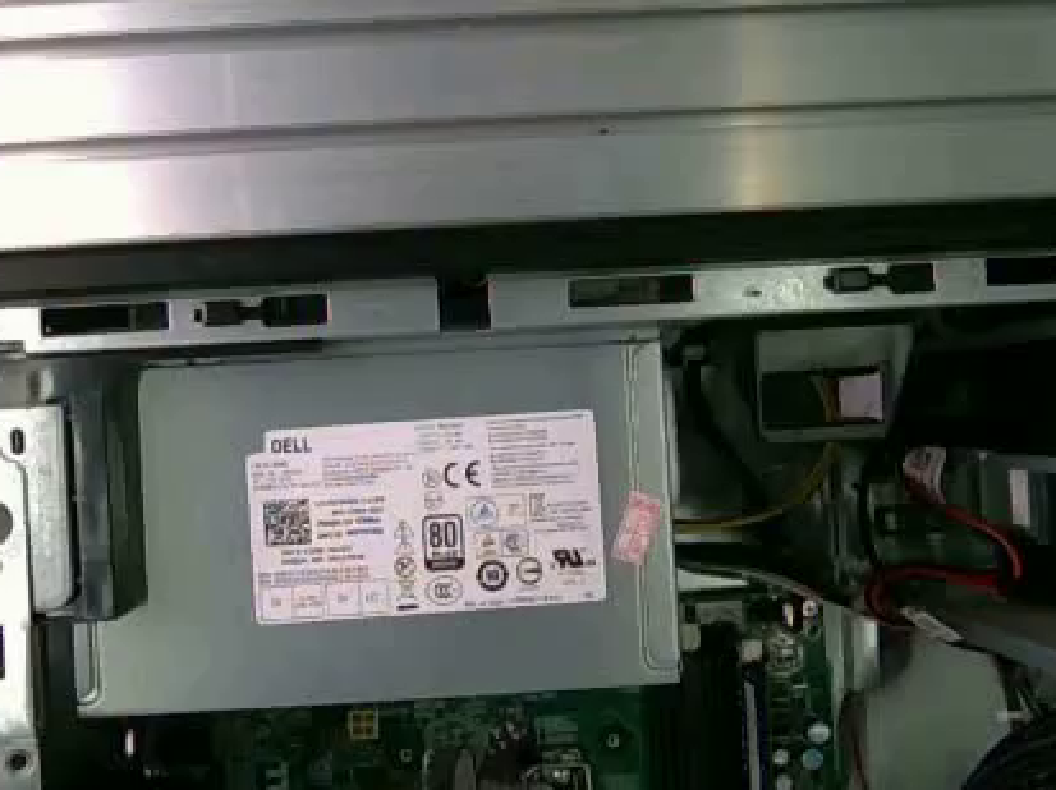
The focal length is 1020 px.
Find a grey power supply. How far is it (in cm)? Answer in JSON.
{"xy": [382, 520], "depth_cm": 22.3}
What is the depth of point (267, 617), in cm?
22.2
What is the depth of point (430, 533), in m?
0.223
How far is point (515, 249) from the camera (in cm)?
21.3
